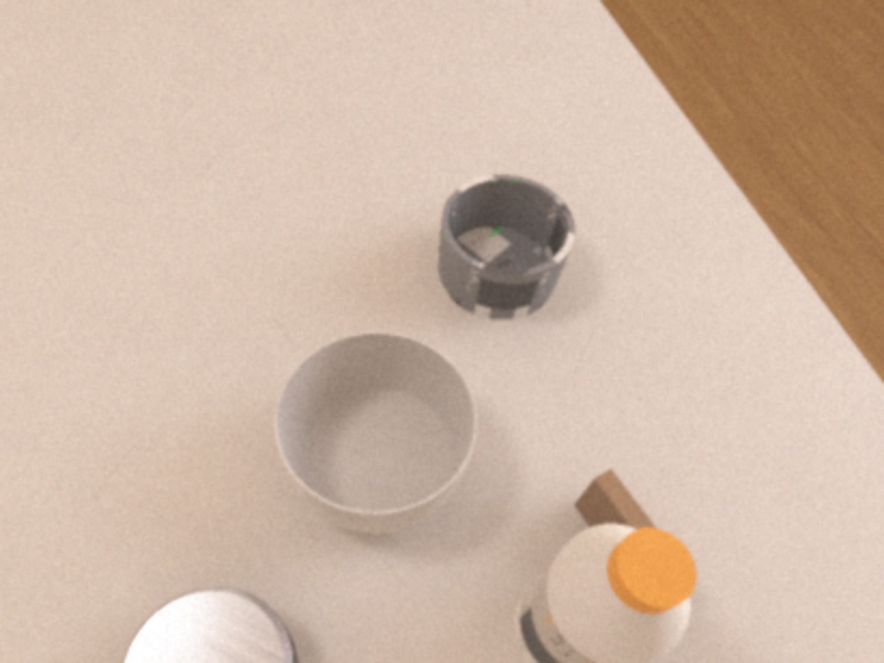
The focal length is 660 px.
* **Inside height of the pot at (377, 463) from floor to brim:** 5.5 cm
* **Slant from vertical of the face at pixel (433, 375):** 5 degrees
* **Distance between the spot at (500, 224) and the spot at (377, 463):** 21.5 cm
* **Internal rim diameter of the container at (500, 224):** 8.1 cm
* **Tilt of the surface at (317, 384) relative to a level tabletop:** 83 degrees
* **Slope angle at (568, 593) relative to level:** 59 degrees
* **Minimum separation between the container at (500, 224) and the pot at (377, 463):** 7.2 cm
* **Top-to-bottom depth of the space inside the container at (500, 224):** 4.7 cm
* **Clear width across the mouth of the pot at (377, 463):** 10.9 cm
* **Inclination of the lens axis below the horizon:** 56 degrees
